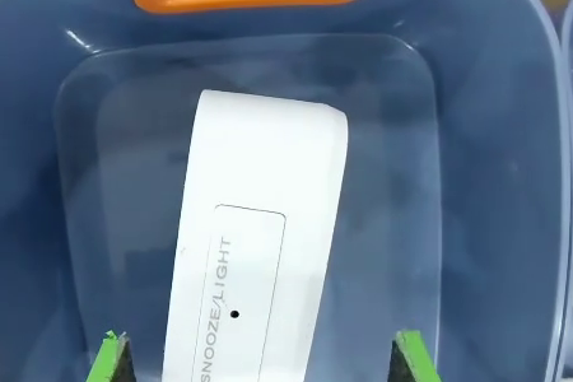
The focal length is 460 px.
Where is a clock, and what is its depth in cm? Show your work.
Location: (248, 288)
Edges: (174, 272), (321, 293)
Apparent span = √((321 - 174)² + (293 - 272)²) = 148 px
True span ≈ 4.7 cm
Distance from the camera = focal length × true span / apparent span = 460 × 4.7 / 148 = 14.6 cm
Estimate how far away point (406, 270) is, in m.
0.224
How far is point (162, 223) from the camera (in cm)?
21.4
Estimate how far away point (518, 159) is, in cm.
15.7
